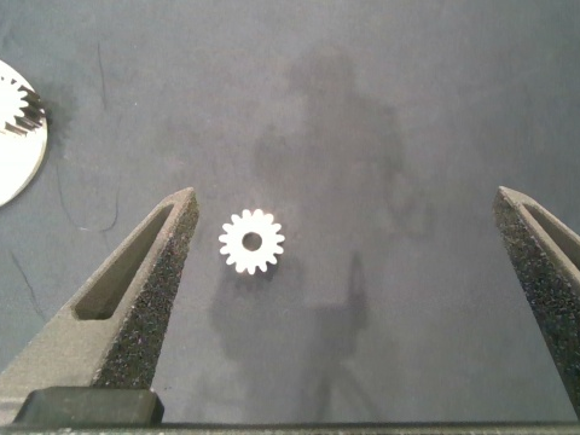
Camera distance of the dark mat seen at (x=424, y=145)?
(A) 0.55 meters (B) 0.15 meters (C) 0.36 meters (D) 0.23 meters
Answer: C
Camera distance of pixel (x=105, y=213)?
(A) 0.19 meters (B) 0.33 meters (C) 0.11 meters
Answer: B
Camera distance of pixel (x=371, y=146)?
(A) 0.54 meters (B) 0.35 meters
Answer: B
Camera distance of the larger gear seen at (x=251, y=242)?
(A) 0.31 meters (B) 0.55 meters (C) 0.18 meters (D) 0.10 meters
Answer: A
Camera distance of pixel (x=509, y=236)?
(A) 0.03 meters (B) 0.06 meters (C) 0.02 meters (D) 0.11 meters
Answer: D
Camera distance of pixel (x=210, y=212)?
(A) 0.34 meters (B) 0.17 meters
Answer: A
